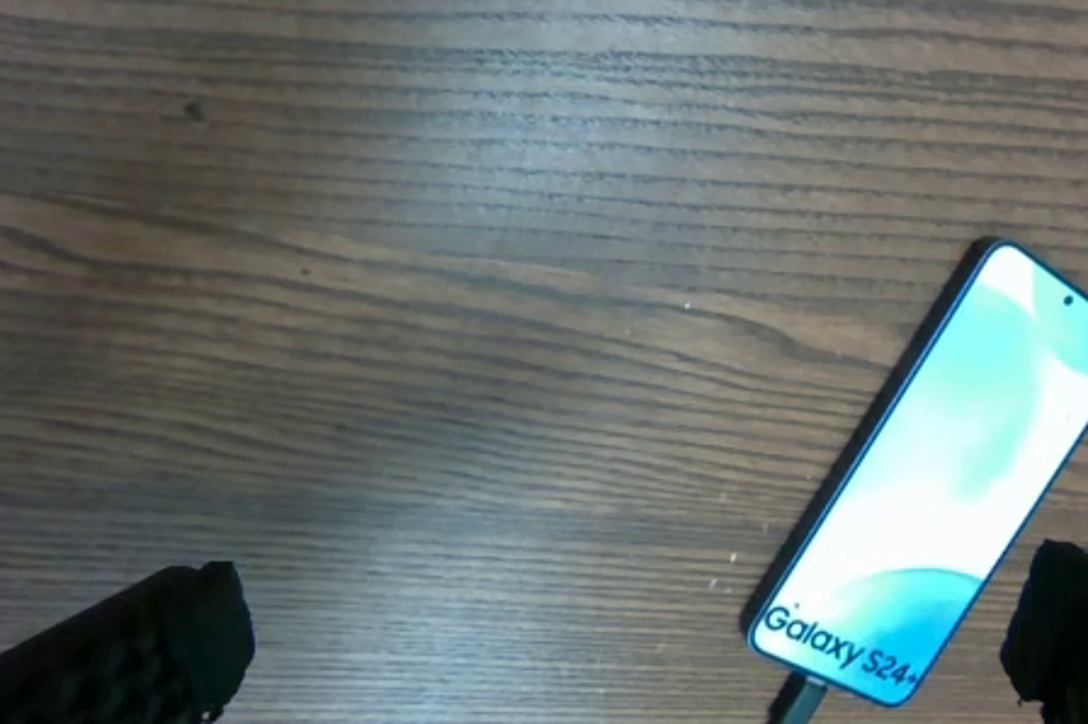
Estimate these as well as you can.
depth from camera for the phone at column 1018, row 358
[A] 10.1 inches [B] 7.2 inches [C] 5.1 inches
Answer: [A]
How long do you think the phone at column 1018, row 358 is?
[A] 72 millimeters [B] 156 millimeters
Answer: [B]
